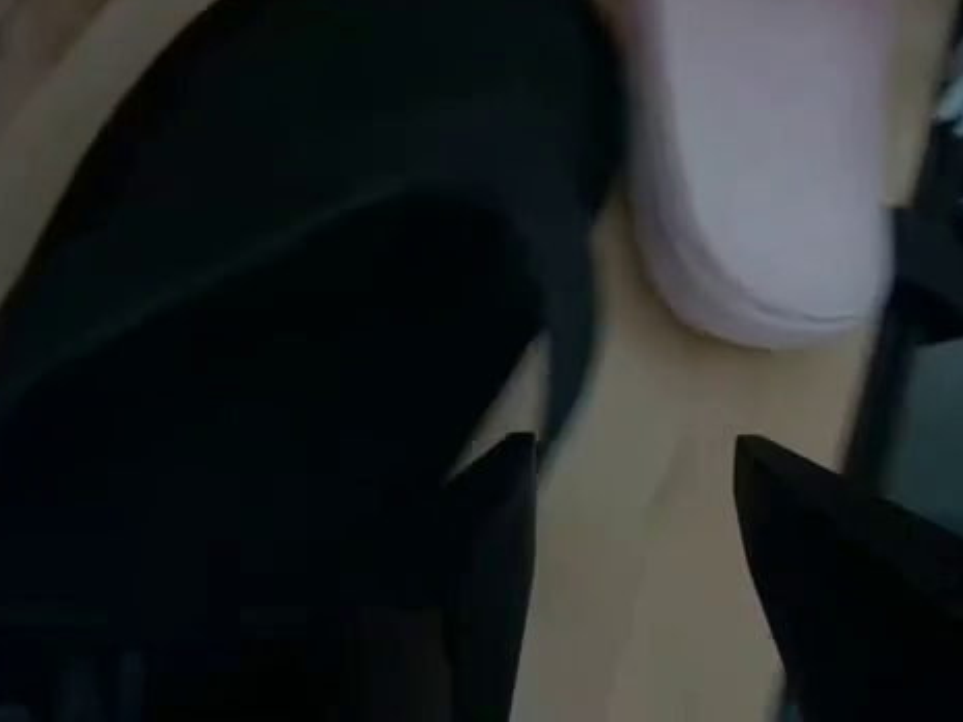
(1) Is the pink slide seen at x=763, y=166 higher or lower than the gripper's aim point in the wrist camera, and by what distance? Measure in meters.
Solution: 0.041 meters up
